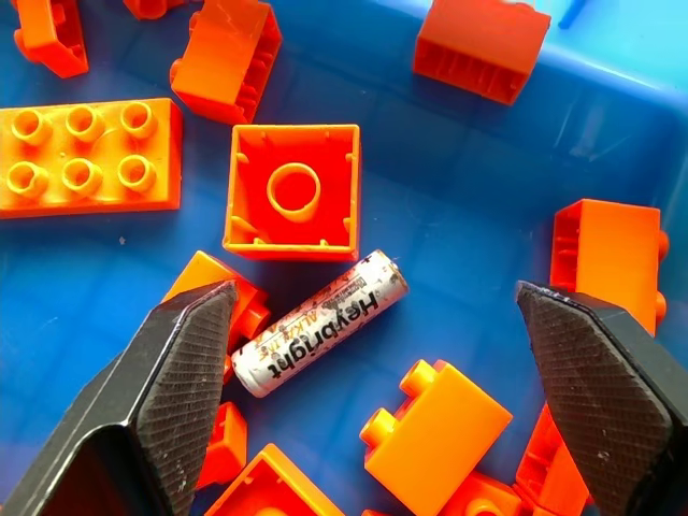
Distance from camera to the battery at (320,324): does it exceed 20 cm? Write 1 for yes and 0 for no. 0
Need depth of the point at (70,99) from the camera. 14 cm
So is the point at (601,95) further from the camera than 6 cm, would you say? Write 1 for yes and 0 for no. 1
Not the pixel distance, the real one: how far is the point at (70,99) from the battery at (320,324)? 11 cm
Tell me how far into the scene the point at (657,314) sits, measured from the camera. 11 cm
Please compute the straight-line distance between the point at (657,314) and the point at (601,95). 7 cm
